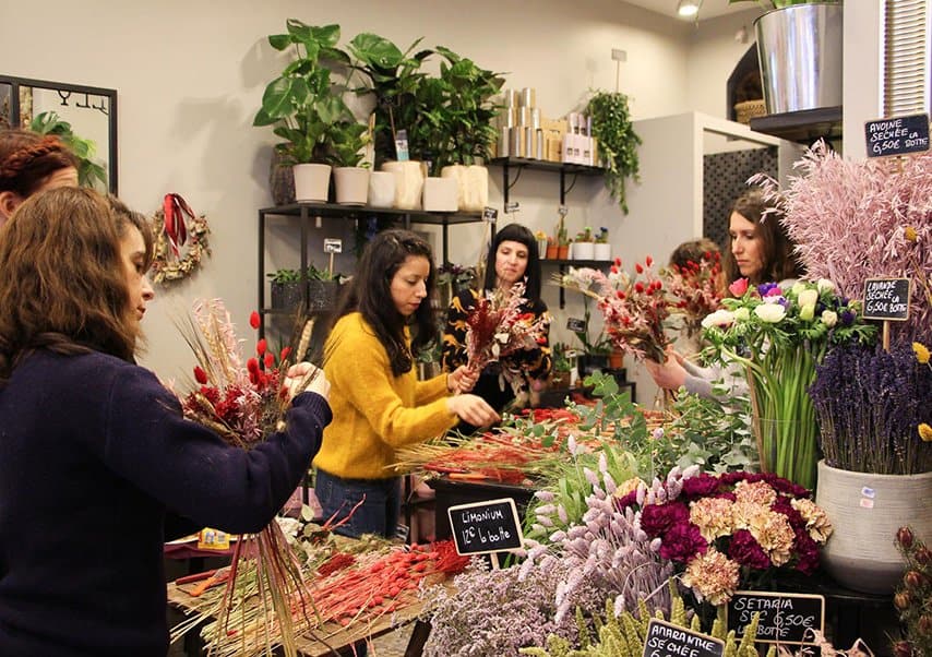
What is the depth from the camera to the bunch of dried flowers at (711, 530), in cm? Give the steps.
Opposite edges: (620, 508), (821, 509)
Actual span across the view ≈ 30.2 cm
Apparent span = √((821 - 620)² + (509 - 508)²) = 201 px
Focal length ≈ 870 px
Depth = focal length · actual span / apparent span = 870 · 30.2 / 201 = 130.7 cm
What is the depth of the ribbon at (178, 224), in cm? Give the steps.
Opposite edges: (173, 193), (177, 255)
Actual span across the view ≈ 29.9 cm
Apparent span = √((177 - 173)² + (255 - 193)²) = 62 px
Depth = focal length · actual span / apparent span = 870 · 29.9 / 62 = 419.6 cm
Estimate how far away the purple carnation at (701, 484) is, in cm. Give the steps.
Opposite edges: (679, 493), (719, 483)
Actual span across the view ≈ 6.6 cm
Apparent span = √((719 - 679)² + (493 - 483)²) = 41 px
Depth = focal length · actual span / apparent span = 870 · 6.6 / 41 = 140.0 cm
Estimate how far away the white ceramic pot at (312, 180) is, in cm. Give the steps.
Opposite edges: (312, 163), (312, 203)
Actual span across the view ≈ 19.7 cm
Apparent span = 203 - 163 = 40 px
Depth = focal length · actual span / apparent span = 870 · 19.7 / 40 = 428.5 cm
